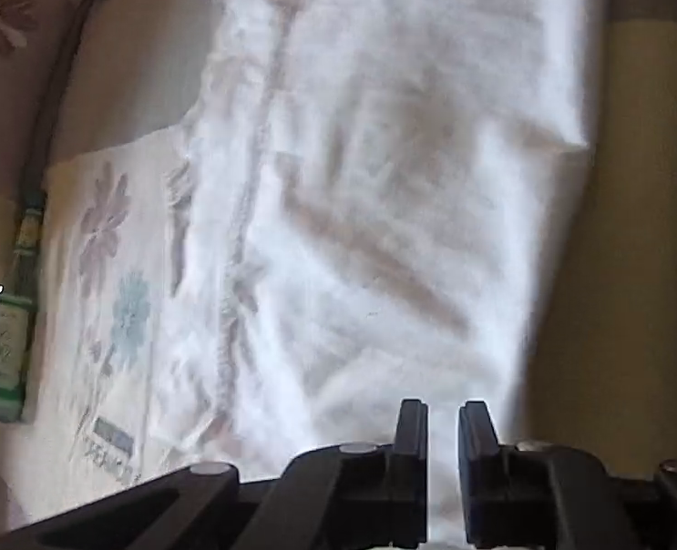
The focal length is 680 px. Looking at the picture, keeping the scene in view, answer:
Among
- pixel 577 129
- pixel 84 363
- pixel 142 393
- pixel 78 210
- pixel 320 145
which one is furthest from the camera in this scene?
pixel 78 210

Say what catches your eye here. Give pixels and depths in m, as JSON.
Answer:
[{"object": "green bottle", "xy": [13, 316], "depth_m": 0.634}, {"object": "flowered bed cover", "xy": [676, 208], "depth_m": 0.194}, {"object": "white garment", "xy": [403, 52], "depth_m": 0.284}]

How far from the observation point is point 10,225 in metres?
0.680

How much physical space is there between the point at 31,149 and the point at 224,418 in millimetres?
499

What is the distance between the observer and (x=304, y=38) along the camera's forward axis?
34.3cm

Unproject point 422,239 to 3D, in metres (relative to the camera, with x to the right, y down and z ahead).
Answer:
(0.032, -0.014, 0.257)

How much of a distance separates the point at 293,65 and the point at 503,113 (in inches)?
5.76

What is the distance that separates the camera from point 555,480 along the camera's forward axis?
0.301 ft

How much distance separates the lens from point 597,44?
21.1 centimetres

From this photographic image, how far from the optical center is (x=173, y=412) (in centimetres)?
38.3

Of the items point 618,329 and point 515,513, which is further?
point 618,329

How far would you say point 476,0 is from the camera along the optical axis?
25.6 centimetres

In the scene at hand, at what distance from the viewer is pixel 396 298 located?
263 millimetres

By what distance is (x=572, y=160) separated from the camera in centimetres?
21.0

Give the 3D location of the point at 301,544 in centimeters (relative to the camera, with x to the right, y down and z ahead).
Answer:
(-0.5, 3.2, 7.7)

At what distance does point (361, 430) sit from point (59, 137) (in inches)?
21.59

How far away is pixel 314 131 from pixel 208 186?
0.095 meters

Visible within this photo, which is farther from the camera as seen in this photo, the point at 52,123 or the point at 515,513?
the point at 52,123
